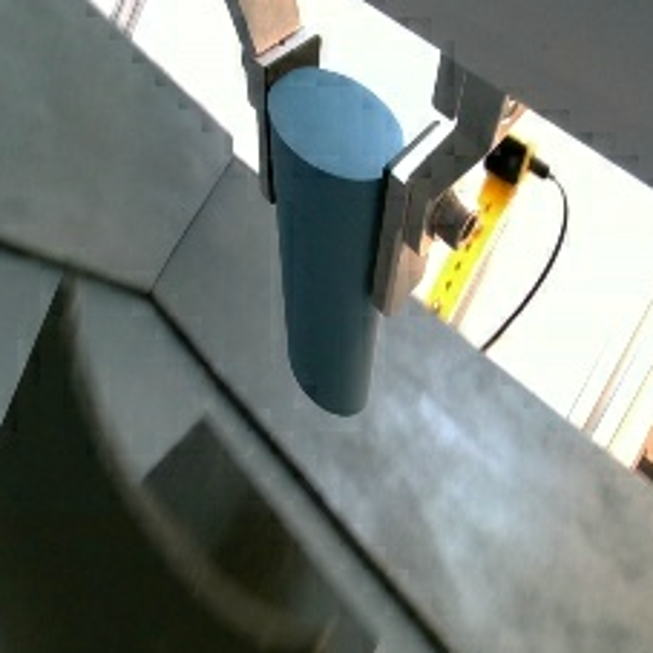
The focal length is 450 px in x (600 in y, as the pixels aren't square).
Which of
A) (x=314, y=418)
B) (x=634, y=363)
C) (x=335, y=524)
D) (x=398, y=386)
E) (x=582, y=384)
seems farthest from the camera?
(x=582, y=384)

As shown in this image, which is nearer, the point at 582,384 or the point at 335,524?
the point at 335,524

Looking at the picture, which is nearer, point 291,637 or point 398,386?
point 291,637

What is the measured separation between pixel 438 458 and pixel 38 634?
0.292 meters

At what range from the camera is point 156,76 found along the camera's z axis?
48.2 centimetres

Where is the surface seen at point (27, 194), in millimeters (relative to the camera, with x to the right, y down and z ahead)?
(-233, -77, 337)

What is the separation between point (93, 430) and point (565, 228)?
46.9 centimetres

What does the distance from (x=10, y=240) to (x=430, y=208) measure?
34.0cm

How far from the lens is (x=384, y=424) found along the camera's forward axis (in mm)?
378

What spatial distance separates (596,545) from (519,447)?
72 mm

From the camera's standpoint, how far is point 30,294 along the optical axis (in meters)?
0.302

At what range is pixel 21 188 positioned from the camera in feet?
1.096

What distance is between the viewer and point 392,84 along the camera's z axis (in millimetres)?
611

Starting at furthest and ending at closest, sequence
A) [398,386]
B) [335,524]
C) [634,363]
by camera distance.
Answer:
[634,363] → [398,386] → [335,524]

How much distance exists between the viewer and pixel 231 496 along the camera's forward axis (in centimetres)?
21.8

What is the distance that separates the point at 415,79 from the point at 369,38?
0.307 ft

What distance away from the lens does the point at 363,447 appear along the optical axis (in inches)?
14.35

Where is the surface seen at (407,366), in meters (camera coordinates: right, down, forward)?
(0.073, 0.028, 0.416)

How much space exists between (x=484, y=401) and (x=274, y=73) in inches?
13.05

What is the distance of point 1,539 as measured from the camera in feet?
0.469

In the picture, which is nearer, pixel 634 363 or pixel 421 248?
pixel 421 248

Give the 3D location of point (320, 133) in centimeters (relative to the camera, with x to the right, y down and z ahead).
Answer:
(-0.2, -3.8, 11.7)

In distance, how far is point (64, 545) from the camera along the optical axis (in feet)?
0.426
